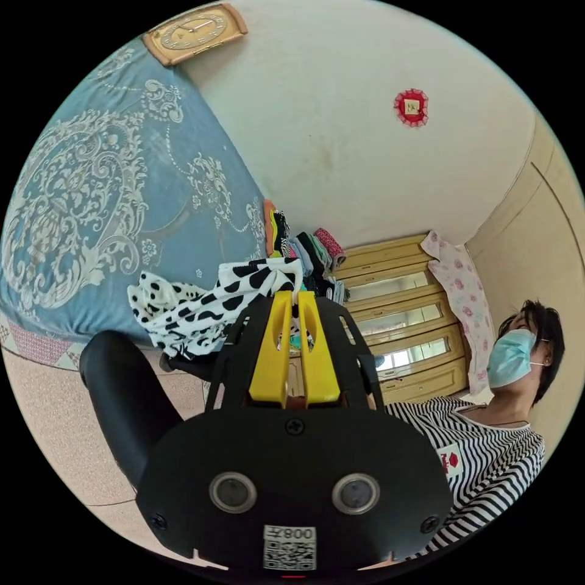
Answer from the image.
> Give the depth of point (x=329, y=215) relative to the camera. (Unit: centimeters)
Approximately 184.6 centimeters.
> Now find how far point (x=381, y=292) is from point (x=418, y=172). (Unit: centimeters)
I'd say 161.3 centimeters.
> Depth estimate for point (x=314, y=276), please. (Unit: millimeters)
1825 millimeters from the camera.
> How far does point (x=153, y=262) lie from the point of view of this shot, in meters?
Point (x=153, y=262) sits about 0.365 meters away.
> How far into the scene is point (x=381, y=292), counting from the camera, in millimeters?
It's about 2252 millimeters away.
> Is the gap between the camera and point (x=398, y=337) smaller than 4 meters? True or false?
True
